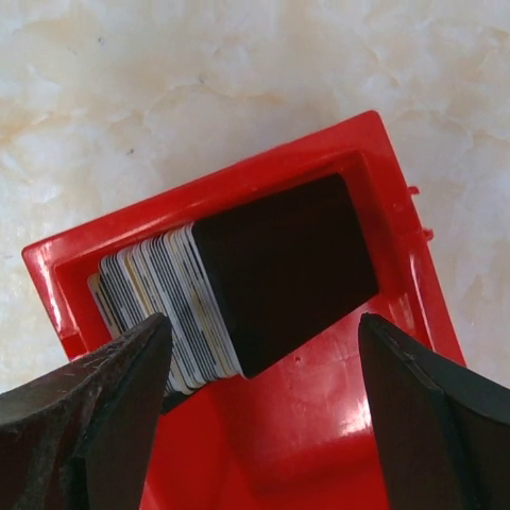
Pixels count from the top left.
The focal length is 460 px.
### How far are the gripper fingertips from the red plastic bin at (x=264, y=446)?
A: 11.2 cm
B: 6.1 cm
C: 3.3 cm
A

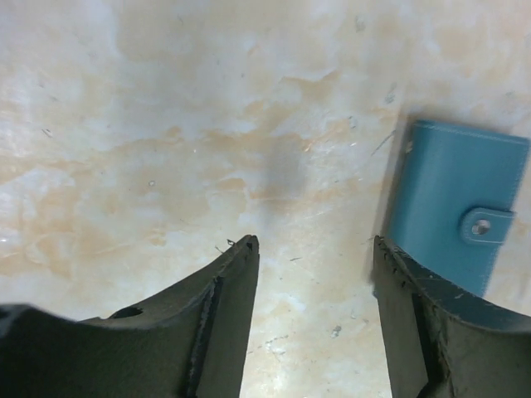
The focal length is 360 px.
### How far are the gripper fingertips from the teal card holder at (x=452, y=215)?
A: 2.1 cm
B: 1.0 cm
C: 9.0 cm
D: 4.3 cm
C

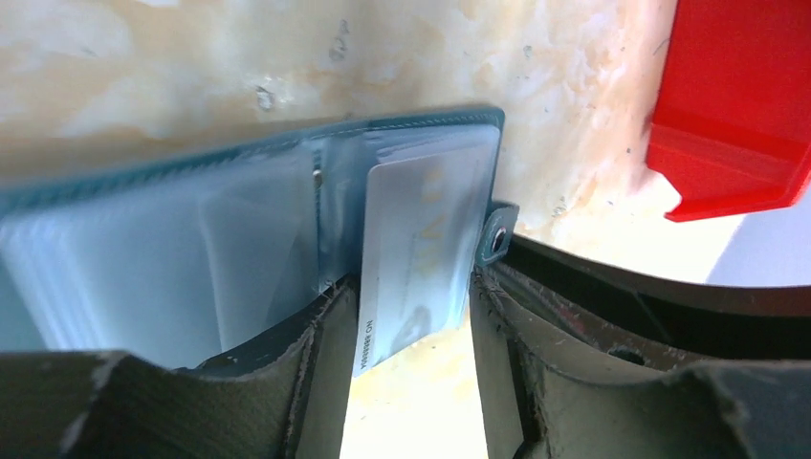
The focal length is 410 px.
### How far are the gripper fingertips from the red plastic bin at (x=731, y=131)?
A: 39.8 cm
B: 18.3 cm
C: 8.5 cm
B

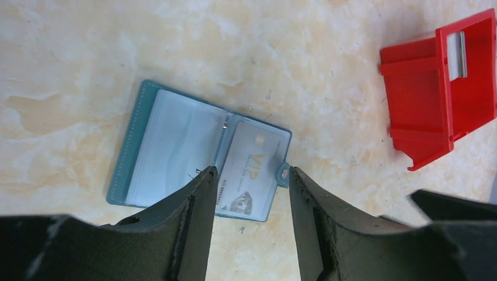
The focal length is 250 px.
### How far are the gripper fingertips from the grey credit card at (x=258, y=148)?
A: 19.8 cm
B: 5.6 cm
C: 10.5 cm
C

